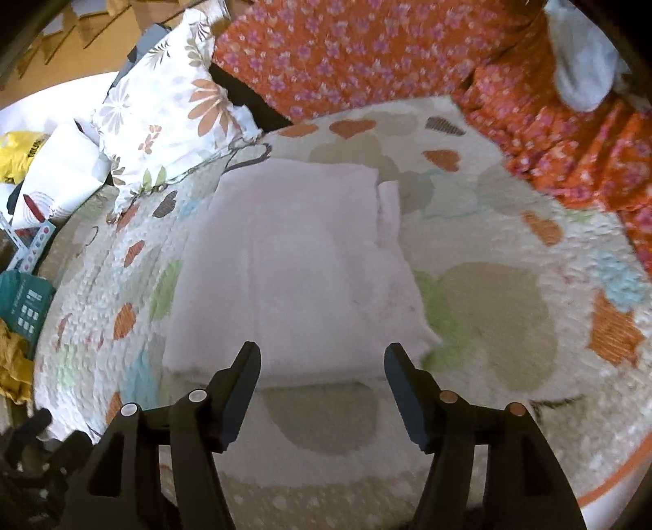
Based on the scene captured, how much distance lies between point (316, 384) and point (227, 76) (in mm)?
619

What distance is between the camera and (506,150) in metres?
0.28

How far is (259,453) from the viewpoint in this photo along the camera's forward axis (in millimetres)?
156

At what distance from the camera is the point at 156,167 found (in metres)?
0.45

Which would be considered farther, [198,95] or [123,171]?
[123,171]

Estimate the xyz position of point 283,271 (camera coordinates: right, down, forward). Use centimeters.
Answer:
(-3.0, -0.7, 19.3)

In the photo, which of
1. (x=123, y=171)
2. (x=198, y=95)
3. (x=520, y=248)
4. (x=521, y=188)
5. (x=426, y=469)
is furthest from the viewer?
(x=123, y=171)

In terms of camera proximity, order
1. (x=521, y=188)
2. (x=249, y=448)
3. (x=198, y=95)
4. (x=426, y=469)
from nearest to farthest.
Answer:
(x=426, y=469) < (x=249, y=448) < (x=521, y=188) < (x=198, y=95)

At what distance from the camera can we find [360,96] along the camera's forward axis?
0.46 metres

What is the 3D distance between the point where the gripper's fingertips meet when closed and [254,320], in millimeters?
70

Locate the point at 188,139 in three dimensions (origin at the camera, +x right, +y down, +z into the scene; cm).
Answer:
(-28.7, -30.4, 42.3)

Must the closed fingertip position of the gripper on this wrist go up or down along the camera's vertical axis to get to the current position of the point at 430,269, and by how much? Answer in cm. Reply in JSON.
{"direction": "up", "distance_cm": 4.7}

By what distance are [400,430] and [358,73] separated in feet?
2.03

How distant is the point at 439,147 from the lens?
1.041ft

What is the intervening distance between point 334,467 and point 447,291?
0.17 metres

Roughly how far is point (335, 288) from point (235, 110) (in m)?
0.51

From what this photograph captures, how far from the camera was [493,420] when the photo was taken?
59mm

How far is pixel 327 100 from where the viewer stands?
471 millimetres

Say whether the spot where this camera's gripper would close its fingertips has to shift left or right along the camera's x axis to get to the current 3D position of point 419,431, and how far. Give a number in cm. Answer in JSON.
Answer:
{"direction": "right", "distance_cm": 2.9}

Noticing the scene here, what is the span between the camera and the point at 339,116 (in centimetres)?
44.3

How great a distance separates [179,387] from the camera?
198 mm

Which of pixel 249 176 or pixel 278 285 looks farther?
pixel 249 176

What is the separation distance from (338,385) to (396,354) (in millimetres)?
92

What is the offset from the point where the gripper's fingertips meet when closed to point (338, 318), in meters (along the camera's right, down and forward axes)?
(0.010, -0.012, 0.035)

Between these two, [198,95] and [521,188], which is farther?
[198,95]

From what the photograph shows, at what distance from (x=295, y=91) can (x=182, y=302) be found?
518mm

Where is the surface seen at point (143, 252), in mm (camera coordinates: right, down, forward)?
(-314, -50, 360)
